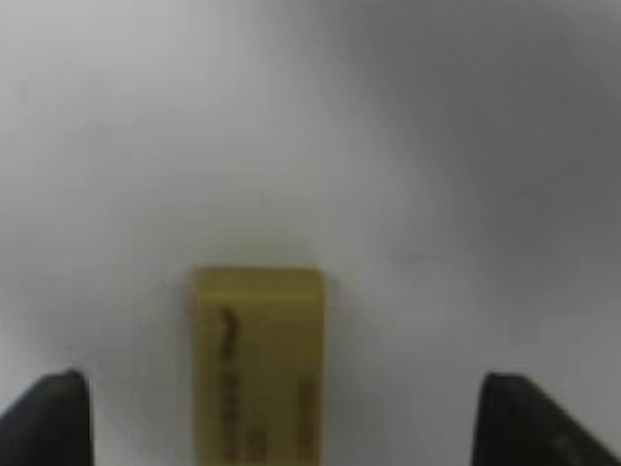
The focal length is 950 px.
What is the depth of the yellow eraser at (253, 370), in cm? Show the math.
True span: about 2.1 cm
Endpoints: (191, 370), (324, 370)
Span in the image = 324 - 191 = 133 px
Depth = focal length * true span / span in the image = 950 * 2.1 / 133 = 15.0 cm
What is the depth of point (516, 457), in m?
0.10
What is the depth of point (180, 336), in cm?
16.0
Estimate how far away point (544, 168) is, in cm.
15.3
